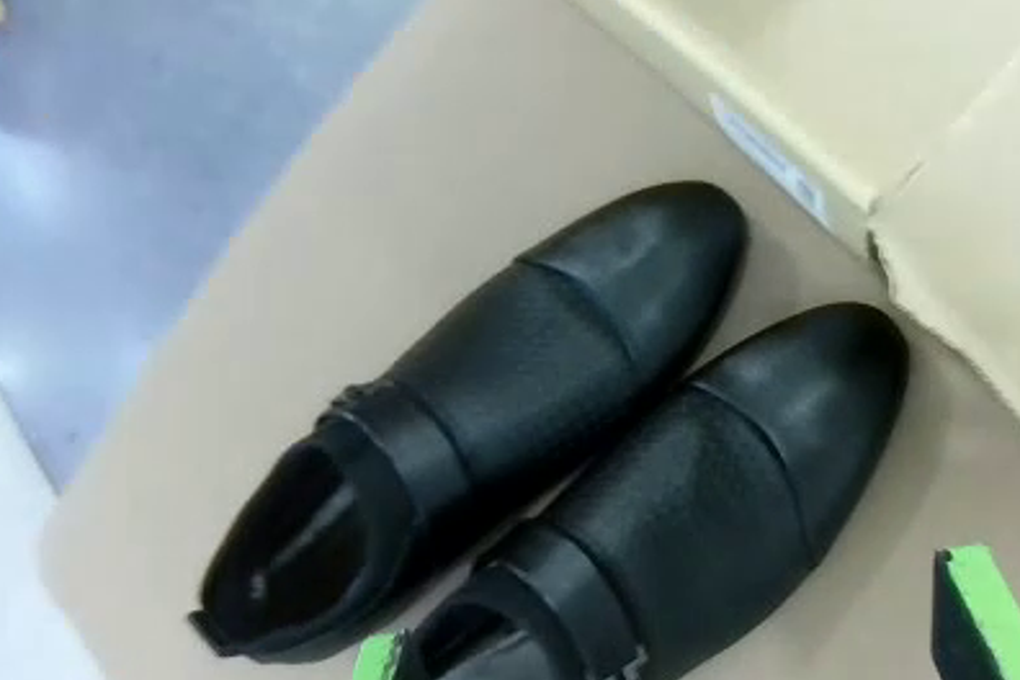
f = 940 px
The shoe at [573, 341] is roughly 0.074 m across.
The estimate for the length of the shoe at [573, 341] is 0.275 m.
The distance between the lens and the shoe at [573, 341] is 0.348 m.
